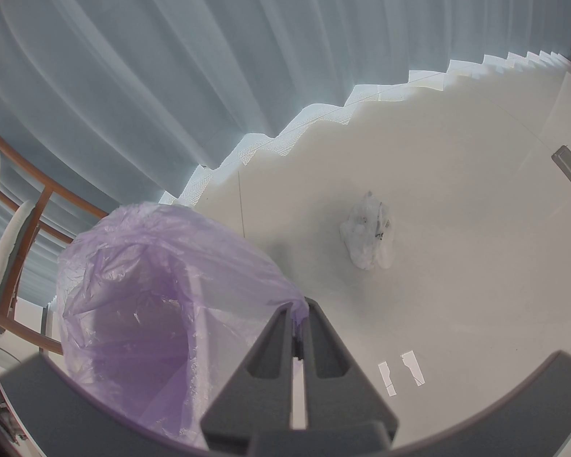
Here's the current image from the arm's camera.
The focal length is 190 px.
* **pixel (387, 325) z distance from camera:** 23.8 centimeters
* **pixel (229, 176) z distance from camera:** 54.5 centimeters
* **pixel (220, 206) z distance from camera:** 50.1 centimeters
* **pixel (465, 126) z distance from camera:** 28.0 centimeters
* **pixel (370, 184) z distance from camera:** 33.8 centimeters
